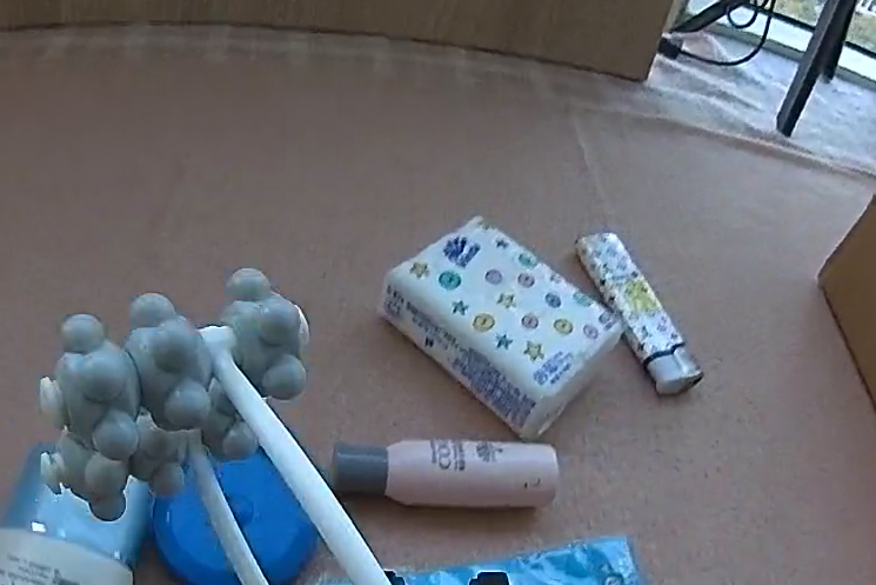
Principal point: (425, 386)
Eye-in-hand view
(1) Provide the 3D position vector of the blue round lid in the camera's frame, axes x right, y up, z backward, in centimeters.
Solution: (-4.3, -3.9, -20.5)
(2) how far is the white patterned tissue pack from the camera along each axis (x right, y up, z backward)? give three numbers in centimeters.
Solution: (1.6, 3.4, -25.0)
